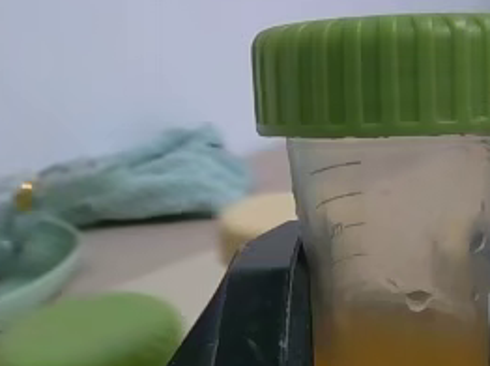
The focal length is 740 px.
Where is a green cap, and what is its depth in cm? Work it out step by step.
Position in the image: (416, 73)
Edge pixels: (398, 15), (402, 134)
Apparent size = sqrt((402 - 398)^2 + (134 - 15)^2) = 119 px
Real size: about 1.2 cm
Depth = focal length * real size / apparent size = 740 * 1.2 / 119 = 7.5 cm
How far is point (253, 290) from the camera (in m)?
0.078
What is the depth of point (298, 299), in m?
0.080
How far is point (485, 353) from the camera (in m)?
0.081
